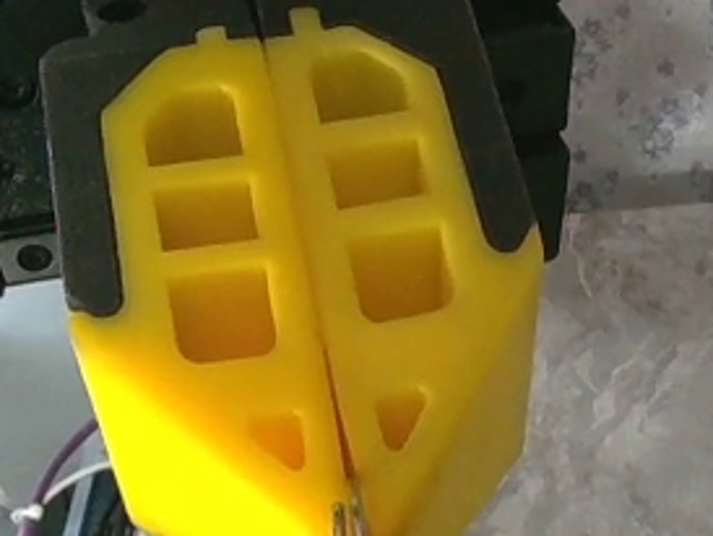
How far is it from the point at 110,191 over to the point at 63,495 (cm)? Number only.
46.8
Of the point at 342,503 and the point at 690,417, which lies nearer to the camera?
point at 342,503
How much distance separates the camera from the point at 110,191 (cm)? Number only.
11.0
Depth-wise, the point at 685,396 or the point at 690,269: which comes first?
point at 685,396
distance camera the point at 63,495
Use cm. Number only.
54.1
